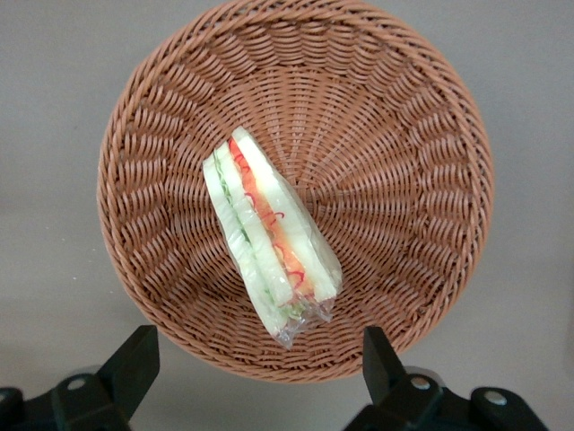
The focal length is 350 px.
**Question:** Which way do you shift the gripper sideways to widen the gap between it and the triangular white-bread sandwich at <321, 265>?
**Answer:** Left

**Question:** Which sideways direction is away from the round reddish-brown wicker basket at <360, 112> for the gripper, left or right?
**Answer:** Left

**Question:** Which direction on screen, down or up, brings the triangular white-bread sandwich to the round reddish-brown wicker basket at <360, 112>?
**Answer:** Up

